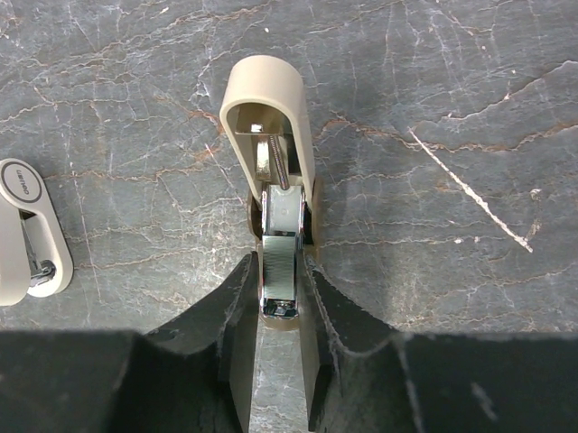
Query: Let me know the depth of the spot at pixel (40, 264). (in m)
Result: 0.180 m
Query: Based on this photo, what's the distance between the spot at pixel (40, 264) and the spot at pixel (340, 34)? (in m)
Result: 0.172 m
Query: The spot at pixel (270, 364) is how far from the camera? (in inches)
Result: 6.9 in
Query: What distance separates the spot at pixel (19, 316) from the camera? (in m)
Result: 0.198 m
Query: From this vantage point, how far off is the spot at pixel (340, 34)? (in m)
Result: 0.166 m
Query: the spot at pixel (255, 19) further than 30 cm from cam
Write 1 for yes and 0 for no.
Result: 0
